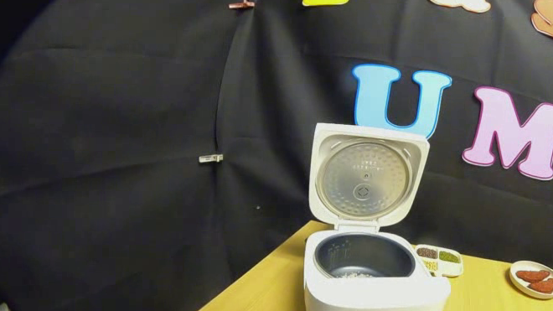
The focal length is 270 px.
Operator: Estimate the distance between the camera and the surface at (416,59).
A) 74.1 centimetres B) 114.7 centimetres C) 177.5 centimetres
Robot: A
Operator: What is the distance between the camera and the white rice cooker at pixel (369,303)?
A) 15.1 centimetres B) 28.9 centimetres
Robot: B
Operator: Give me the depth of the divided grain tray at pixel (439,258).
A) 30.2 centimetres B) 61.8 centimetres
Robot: B
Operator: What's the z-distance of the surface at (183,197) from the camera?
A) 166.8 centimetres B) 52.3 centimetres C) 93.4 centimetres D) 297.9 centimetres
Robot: C
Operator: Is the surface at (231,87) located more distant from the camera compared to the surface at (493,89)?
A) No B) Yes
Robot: B
